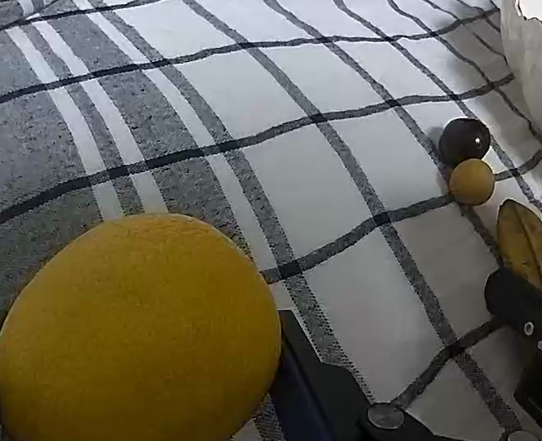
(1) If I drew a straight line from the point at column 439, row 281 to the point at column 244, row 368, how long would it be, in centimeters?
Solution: Approx. 13.5 cm
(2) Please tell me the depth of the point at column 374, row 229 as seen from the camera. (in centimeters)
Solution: Approx. 20.8 cm
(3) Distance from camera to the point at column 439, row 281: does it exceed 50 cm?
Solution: No
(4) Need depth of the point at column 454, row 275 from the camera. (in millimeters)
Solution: Approx. 204 mm
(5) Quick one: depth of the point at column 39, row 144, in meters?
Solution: Approx. 0.187 m
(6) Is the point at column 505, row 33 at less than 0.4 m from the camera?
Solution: Yes
